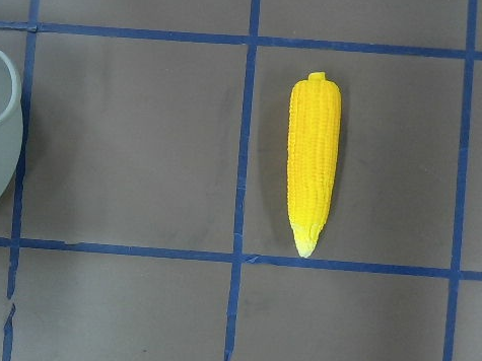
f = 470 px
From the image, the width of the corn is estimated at 47 mm.
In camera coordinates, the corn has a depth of 471 mm.
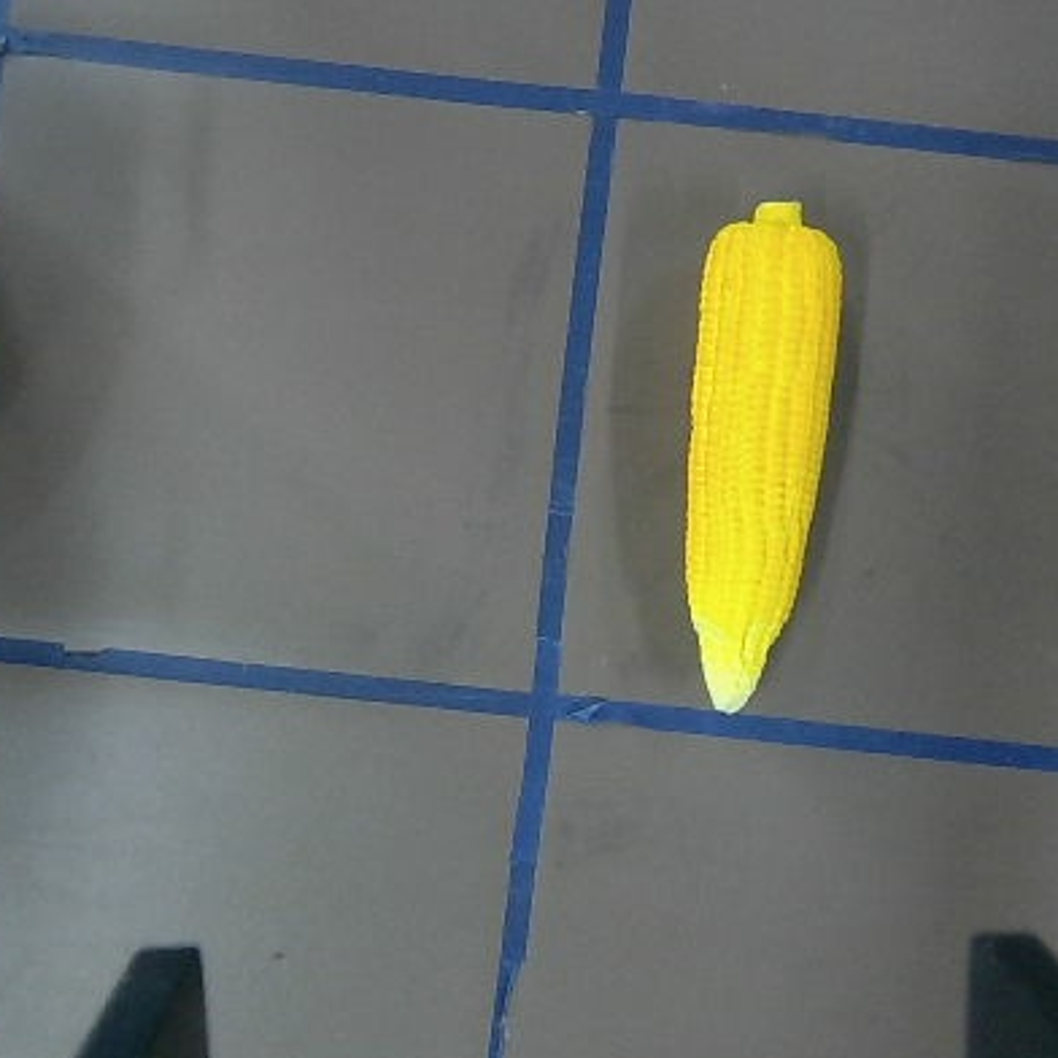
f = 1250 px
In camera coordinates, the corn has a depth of 451 mm.
